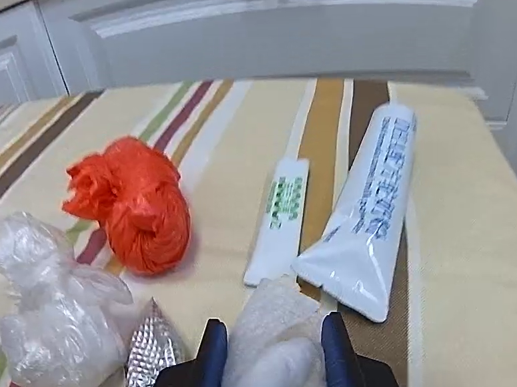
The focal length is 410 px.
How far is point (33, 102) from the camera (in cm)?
41.6
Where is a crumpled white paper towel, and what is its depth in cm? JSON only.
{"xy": [278, 382], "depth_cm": 10.8}
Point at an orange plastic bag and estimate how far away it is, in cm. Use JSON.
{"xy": [133, 209], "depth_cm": 16.9}
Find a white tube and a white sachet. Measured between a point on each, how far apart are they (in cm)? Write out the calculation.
White tube: at (368, 216), depth: about 17.7 cm
White sachet: at (281, 222), depth: about 20.0 cm
Difference across the image: about 3.8 cm
Depth difference = 20.0 - 17.7 = 2.3 cm
Distance = sqrt(difference across the image^2 + depth difference^2) = sqrt(3.8^2 + 2.3^2) = 4.4 cm
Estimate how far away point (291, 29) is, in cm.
54.8
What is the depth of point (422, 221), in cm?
19.9
